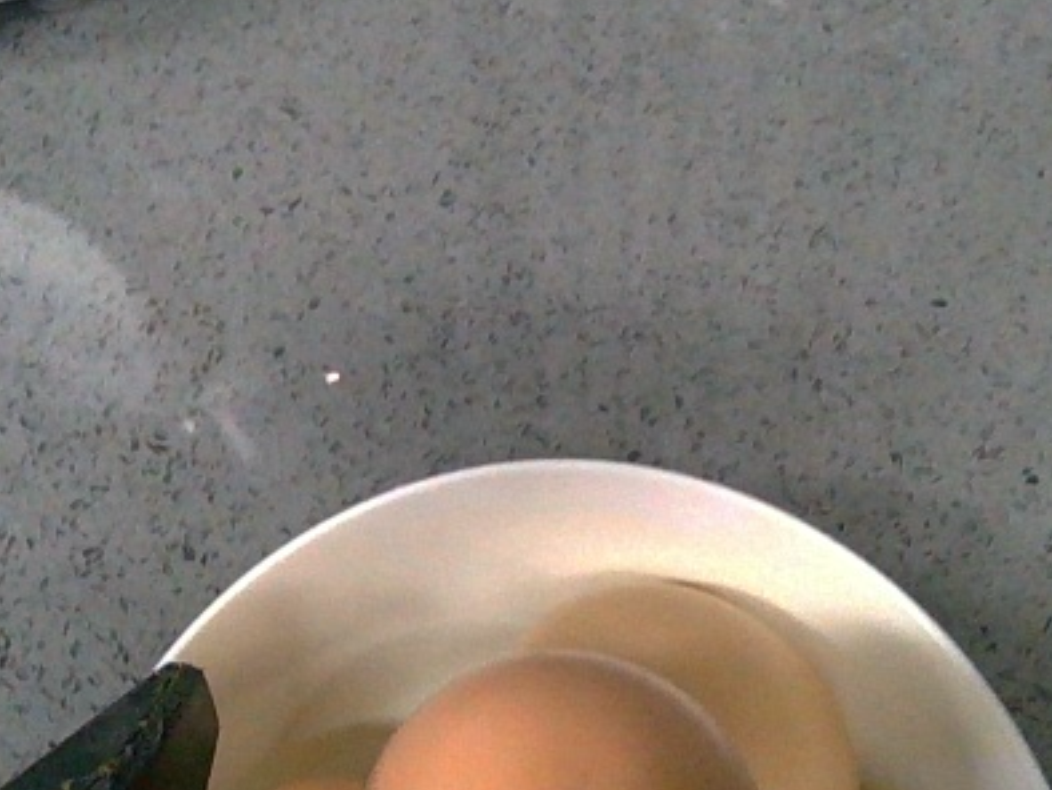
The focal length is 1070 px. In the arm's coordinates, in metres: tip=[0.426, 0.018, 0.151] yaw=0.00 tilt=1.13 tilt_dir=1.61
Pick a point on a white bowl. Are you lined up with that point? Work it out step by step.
White bowl: pixel (412, 588)
Going straight down, the gripper lands at: (619, 700)
Error right in the picture ≈ -0.028 m
Error up in the picture ≈ 0.032 m
Picture right, in the arm's axes = (cos(yaw), sin(yaw)) = (cos(0.00), sin(0.00)) = (1.000, 0.000)
Picture up, in the arm's axes = (-sin(yaw), cos(yaw)) = (0.000, 1.000)
Move = error right * picture right + error up * picture up = -0.028 * (1.000, 0.000) + 0.032 * (0.000, 1.000) = (-0.028, 0.032) m
Goal = tip + move = (0.426, 0.018) + (-0.028, 0.032) = (0.398, 0.050) m
Length of the move = sqrt((-0.028)^2 + 0.032^2) = 0.043 m
Lined up (within 0.02 m)? 0.043 >= 0.02, so no
